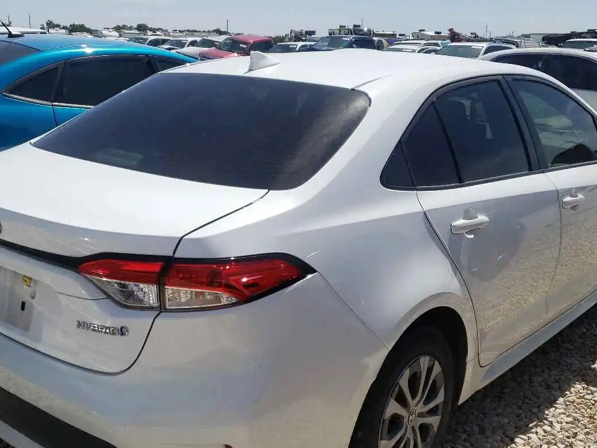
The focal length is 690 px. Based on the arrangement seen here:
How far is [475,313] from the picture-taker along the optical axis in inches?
107

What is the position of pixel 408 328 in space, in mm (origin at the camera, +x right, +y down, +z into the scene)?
(380, 360, 2375)

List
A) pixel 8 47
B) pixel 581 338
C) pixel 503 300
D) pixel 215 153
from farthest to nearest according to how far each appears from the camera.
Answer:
1. pixel 8 47
2. pixel 581 338
3. pixel 503 300
4. pixel 215 153

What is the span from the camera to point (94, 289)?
193 centimetres

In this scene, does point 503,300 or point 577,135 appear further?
point 577,135

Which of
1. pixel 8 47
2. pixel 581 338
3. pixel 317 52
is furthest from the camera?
pixel 8 47

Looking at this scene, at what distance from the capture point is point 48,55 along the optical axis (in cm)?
505

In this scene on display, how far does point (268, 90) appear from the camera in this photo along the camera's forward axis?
2.79 m

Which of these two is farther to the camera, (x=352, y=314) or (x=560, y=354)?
(x=560, y=354)

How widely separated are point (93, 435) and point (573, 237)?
2.57m

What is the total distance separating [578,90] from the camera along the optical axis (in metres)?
10.3

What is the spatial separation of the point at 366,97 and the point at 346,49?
3.77 ft

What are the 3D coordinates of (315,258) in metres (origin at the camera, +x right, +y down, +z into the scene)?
(0.05, 0.10, 2.05)

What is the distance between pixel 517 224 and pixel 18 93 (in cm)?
351

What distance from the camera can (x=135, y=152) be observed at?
8.35 feet

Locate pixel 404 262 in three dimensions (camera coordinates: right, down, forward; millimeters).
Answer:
(359, 129, 2336)

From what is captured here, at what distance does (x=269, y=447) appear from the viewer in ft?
6.48

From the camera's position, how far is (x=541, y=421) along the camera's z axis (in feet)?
10.9

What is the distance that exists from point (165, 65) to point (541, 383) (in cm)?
399

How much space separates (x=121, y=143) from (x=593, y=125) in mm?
2810

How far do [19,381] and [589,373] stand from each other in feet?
10.0

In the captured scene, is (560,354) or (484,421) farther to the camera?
(560,354)

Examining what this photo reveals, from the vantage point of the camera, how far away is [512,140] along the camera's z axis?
10.6 feet
